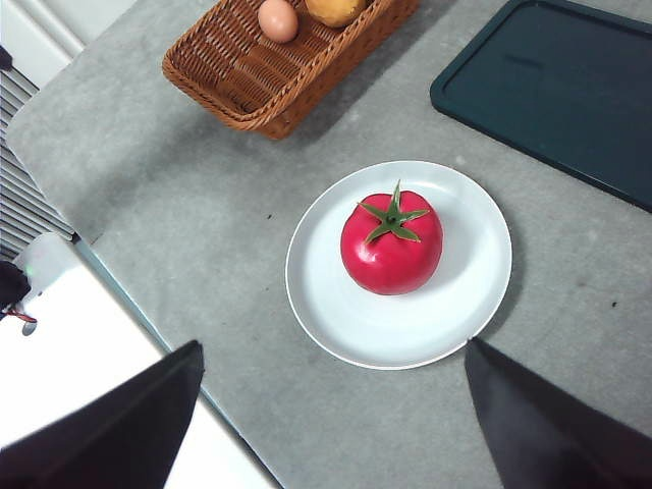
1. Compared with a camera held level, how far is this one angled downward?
About 57°
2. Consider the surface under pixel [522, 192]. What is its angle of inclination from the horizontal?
About 0°
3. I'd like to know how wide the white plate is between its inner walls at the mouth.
About 7 inches
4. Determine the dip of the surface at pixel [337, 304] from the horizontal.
About 3°
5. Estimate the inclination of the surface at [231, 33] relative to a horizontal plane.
About 77°
